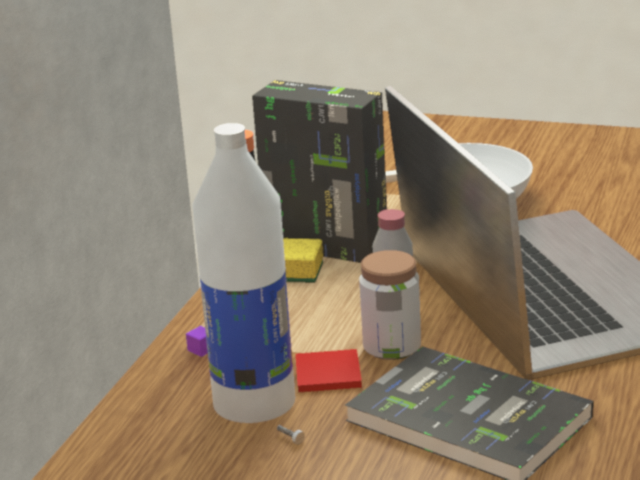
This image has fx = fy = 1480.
1. How far off is the point at (301, 269) from whoever took this picture? (in metres)
1.81 m.
2. Range to the bolt at (295, 435)? (in metres)
1.49 m.
3. Report the depth value at the box at (324, 162). (in metres)
1.82 m.
4. Say the depth of the tile at (328, 370). (in metres)
1.61 m.
5. What's the camera depth reading for the bottle at (243, 284)? (in metres)
1.47 m.
6. I'd like the distance from the camera to the point at (42, 4). (in metres)
2.02 m.
